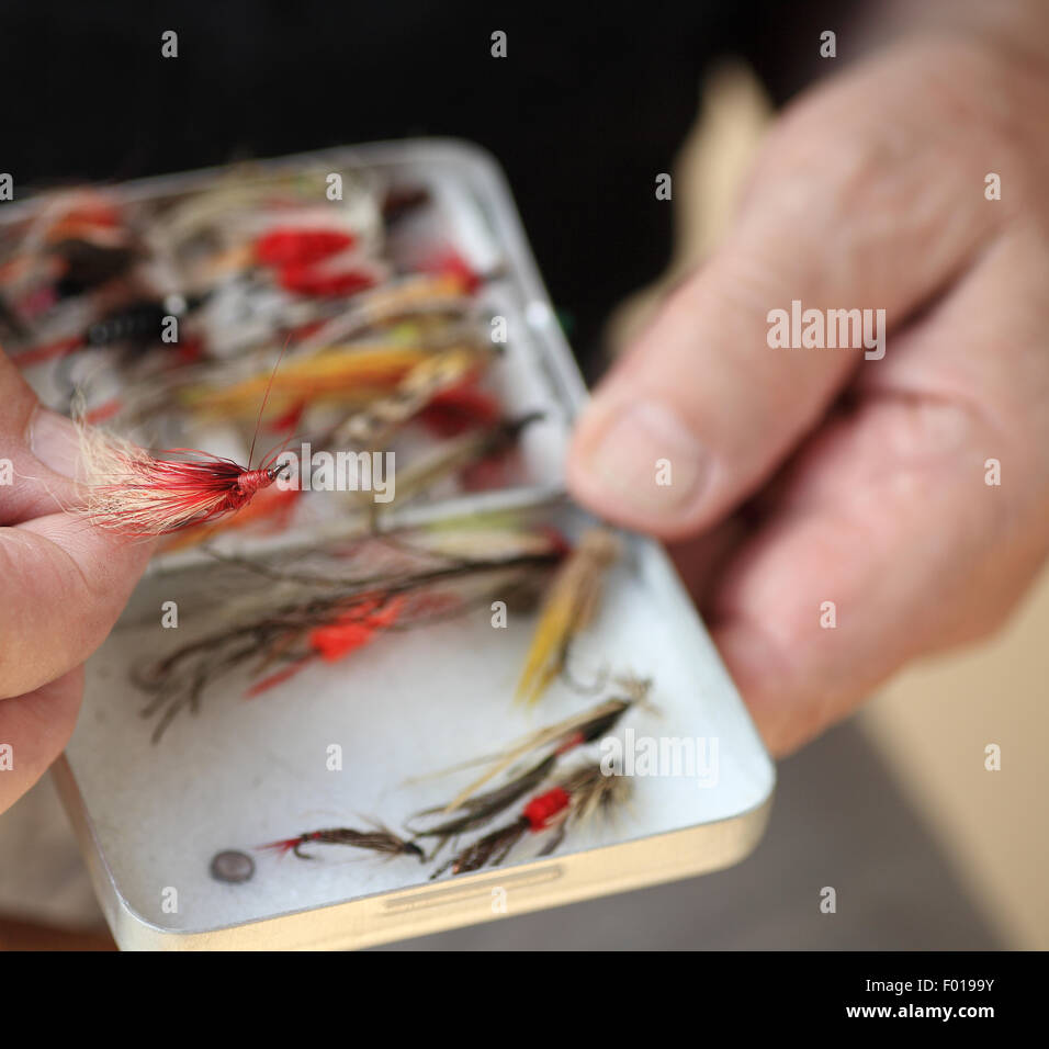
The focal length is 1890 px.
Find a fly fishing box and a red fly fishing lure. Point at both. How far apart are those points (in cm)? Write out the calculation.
Fly fishing box: at (396, 683), depth ≈ 30.1 cm
Red fly fishing lure: at (169, 481), depth ≈ 27.5 cm
Difference across the image ≈ 4.6 cm
Depth difference = 30.1 − 27.5 = 2.6 cm
Straight-line distance = √(difference across the image² + depth difference²) = √(4.6² + 2.6²) = 5.3 cm
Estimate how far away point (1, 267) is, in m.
0.34
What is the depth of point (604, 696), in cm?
30.2
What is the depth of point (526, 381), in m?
0.34
